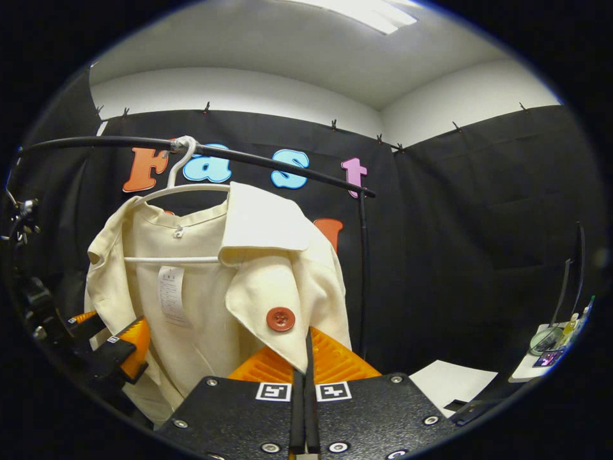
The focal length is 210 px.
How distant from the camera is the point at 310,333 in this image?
128mm

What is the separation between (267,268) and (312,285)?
1.57 inches

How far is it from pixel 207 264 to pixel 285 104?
2.163m

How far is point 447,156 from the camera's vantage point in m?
1.058

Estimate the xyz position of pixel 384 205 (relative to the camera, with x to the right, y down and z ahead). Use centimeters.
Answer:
(50.8, -18.2, 125.0)

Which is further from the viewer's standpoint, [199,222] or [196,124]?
[196,124]

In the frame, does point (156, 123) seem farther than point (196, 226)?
Yes

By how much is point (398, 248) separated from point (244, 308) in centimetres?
129.3

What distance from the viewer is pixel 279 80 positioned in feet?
5.666

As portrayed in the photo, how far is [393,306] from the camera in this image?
3.723ft

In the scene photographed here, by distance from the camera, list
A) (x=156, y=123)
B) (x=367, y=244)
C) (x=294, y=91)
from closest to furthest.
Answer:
1. (x=367, y=244)
2. (x=156, y=123)
3. (x=294, y=91)

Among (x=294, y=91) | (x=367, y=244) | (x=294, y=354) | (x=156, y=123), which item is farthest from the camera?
(x=294, y=91)

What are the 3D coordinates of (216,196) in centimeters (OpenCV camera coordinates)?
(-41.5, -17.9, 87.4)

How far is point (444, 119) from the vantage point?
4.757ft

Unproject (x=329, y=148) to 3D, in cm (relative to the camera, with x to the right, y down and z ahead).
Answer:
(14.3, -57.2, 117.0)

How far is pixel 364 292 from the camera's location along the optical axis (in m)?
0.490

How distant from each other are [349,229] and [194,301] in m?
0.968

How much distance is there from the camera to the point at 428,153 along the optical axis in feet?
3.963

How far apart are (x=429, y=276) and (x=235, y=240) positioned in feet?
4.117

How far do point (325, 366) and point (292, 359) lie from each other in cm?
1.9

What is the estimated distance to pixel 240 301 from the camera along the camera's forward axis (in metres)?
0.128

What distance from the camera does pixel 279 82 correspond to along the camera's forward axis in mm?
1725

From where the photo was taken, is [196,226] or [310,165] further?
[310,165]
